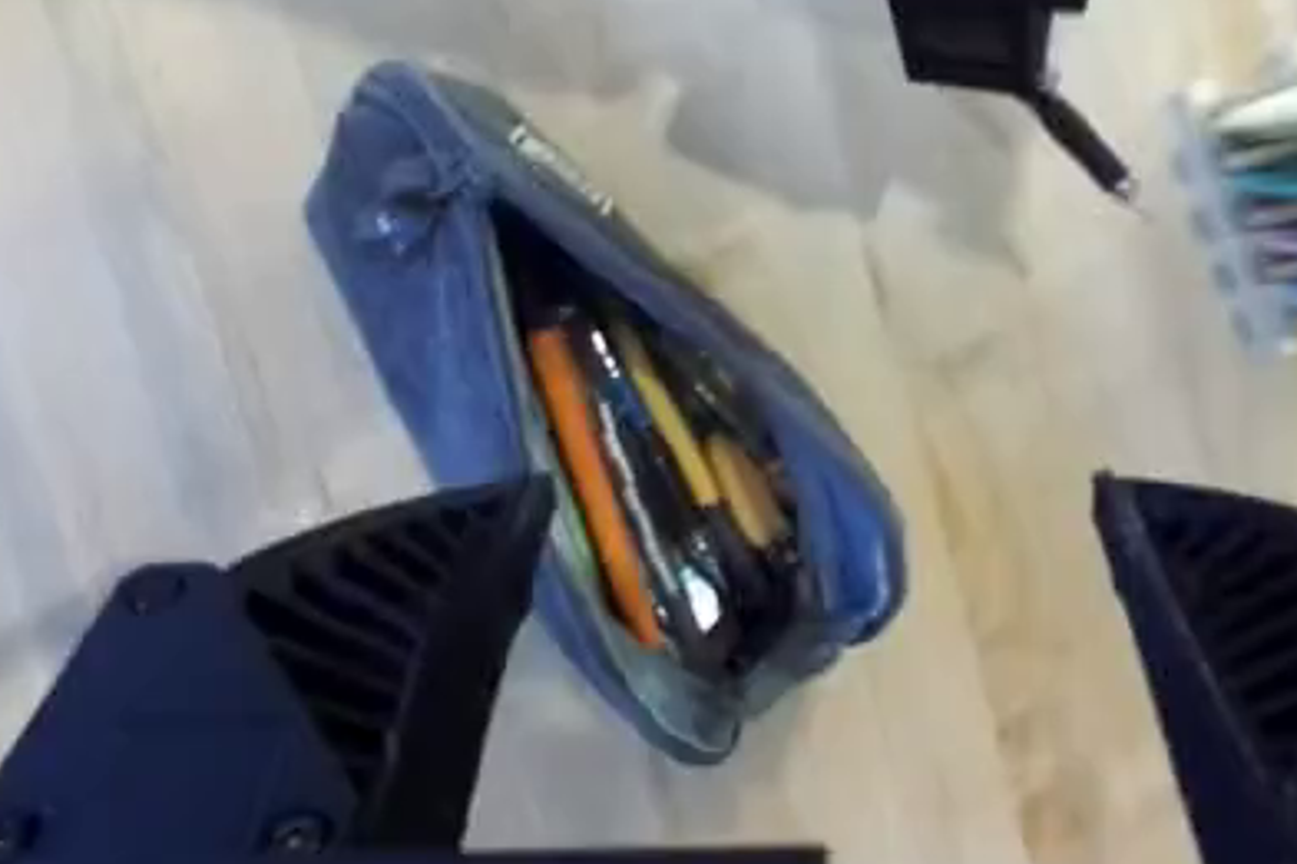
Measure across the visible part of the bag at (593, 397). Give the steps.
Real span ≈ 23.4 cm
Edge pixels: (354, 90), (812, 678)
Span in the image = √((812 - 354)² + (678 - 90)²) = 745 px
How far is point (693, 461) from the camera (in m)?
0.402
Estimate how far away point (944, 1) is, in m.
0.305
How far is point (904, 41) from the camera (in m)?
0.330
